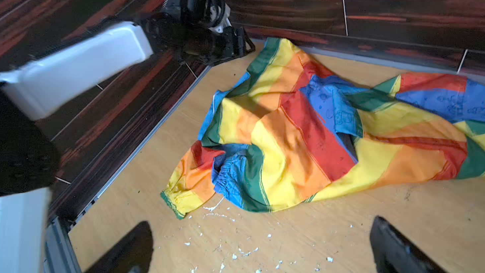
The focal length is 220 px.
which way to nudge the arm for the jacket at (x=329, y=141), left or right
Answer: Compared with the jaws, the jacket at (x=329, y=141) is off to the right.
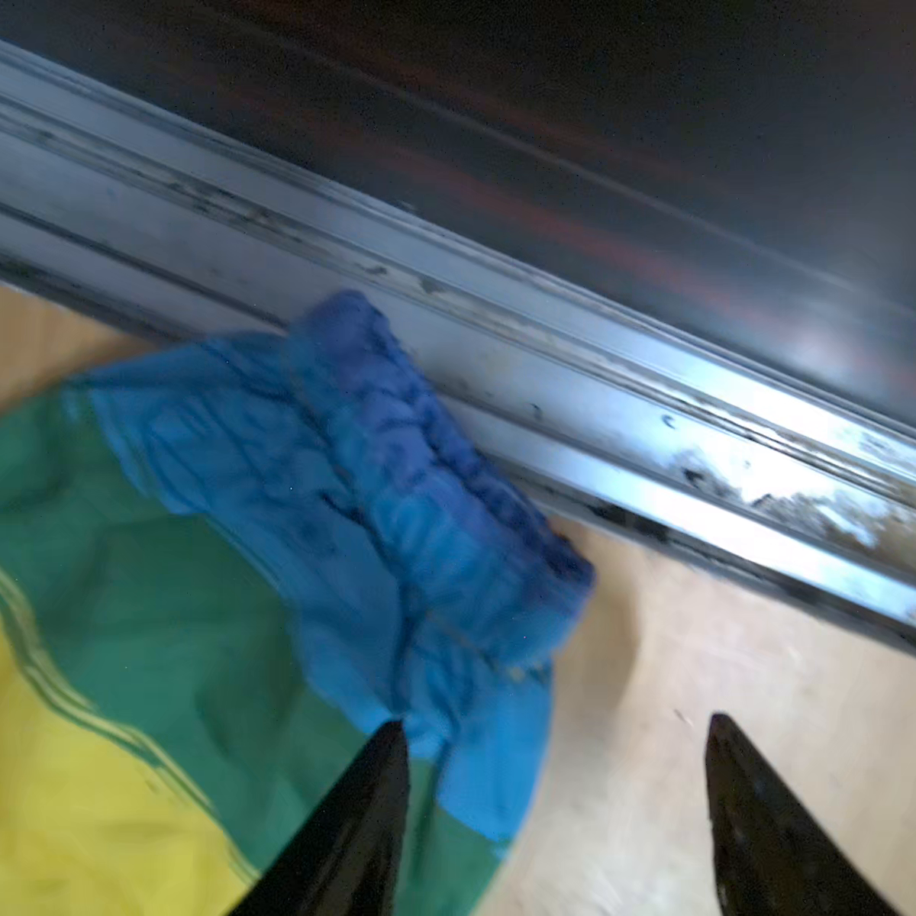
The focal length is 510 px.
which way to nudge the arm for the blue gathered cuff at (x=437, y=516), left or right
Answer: Compared with the jaws, the blue gathered cuff at (x=437, y=516) is off to the left.
